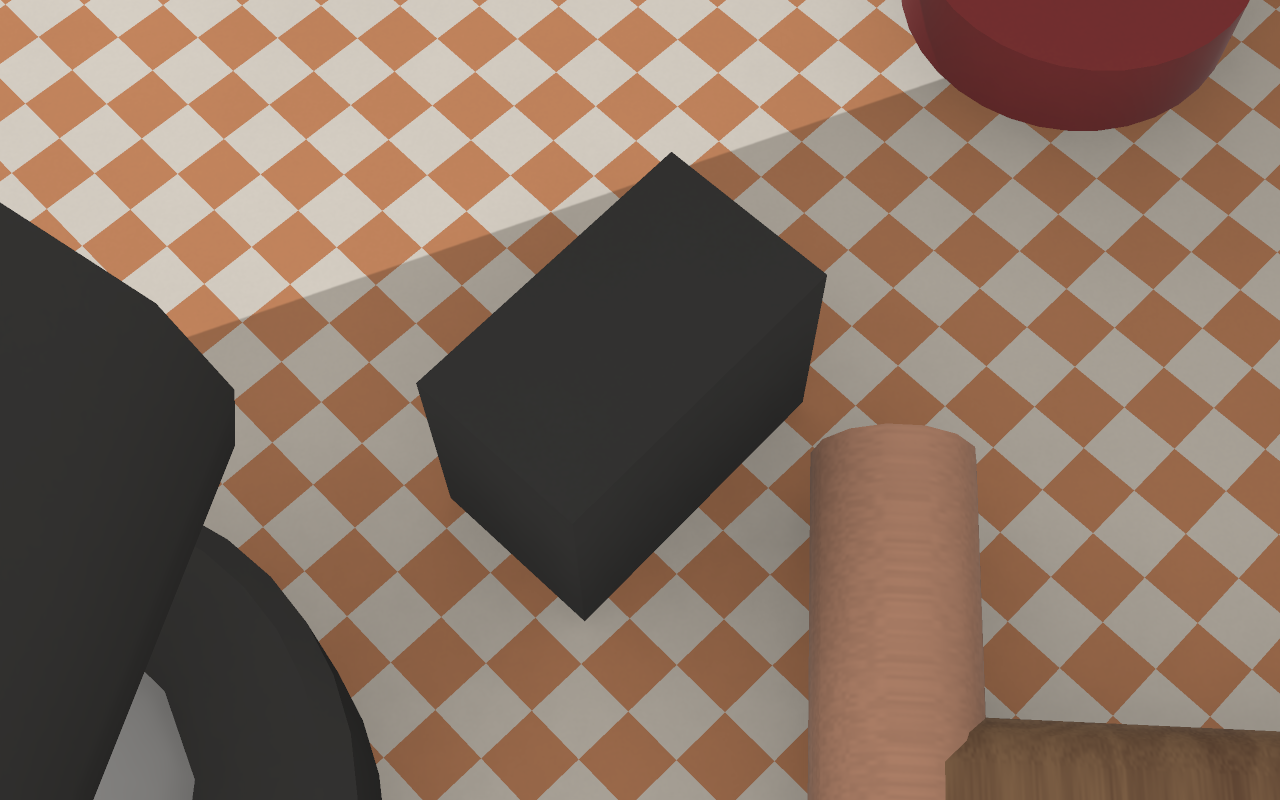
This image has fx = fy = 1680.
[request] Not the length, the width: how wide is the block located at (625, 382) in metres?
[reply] about 0.069 m
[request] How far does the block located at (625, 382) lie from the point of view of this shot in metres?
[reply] about 0.243 m
